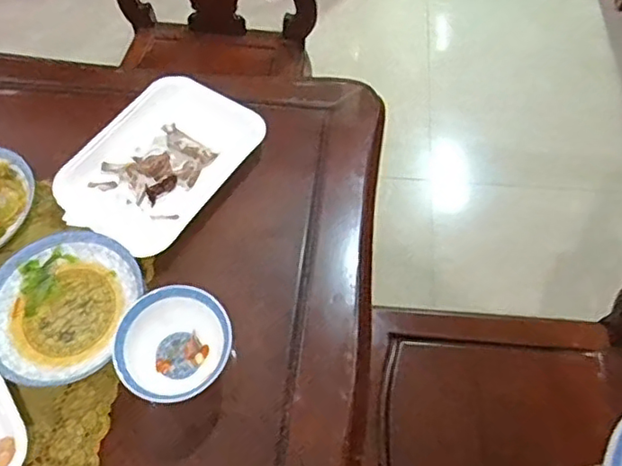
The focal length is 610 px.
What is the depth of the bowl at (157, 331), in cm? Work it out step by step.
Opposite edges: (113, 344), (233, 344)
Real size ≈ 12.3 cm
Apparent size = 233 − 113 = 120 px
Depth = focal length × real size / apparent size = 610 × 12.3 / 120 = 62.5 cm
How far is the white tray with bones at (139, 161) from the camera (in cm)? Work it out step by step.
Opposite edges: (217, 92), (93, 231)
Real size ≈ 24.2 cm
Apparent size = √((217 − 93)² + (231 − 92)²) = 186 px
Depth = focal length × real size / apparent size = 610 × 24.2 / 186 = 79.4 cm
